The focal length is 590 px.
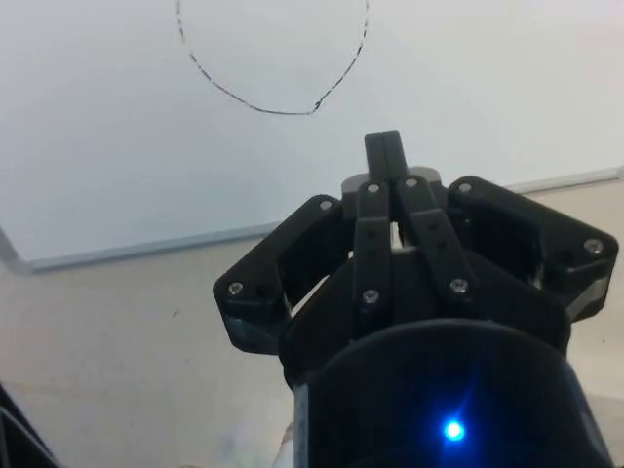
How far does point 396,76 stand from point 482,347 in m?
0.382

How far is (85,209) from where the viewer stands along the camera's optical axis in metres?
0.527

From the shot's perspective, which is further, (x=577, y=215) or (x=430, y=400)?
(x=577, y=215)

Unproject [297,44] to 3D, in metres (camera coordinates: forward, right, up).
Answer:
(0.439, -0.012, 0.148)

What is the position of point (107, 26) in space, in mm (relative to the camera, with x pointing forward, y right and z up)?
(423, -146, 154)

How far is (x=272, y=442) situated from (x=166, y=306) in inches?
11.37

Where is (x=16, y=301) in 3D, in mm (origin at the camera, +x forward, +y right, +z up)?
(601, -299, -58)

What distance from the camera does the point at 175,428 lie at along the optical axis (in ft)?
2.514

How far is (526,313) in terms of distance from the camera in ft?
0.430

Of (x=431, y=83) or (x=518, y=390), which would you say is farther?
(x=431, y=83)

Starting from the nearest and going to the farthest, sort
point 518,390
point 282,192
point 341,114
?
point 518,390, point 341,114, point 282,192

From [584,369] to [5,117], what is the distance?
0.680 metres

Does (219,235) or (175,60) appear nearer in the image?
(175,60)

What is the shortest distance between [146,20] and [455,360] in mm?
388

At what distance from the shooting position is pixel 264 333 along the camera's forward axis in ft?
0.533

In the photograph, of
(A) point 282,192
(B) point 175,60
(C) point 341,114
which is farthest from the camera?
(A) point 282,192

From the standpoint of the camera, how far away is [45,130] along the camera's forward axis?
473mm

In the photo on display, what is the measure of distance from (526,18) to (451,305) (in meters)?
0.380

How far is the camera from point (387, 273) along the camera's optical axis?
140mm

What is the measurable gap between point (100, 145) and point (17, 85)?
7.3 centimetres

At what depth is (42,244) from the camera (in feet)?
1.806

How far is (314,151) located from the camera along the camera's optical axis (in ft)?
1.648

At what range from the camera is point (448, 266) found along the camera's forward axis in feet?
0.449
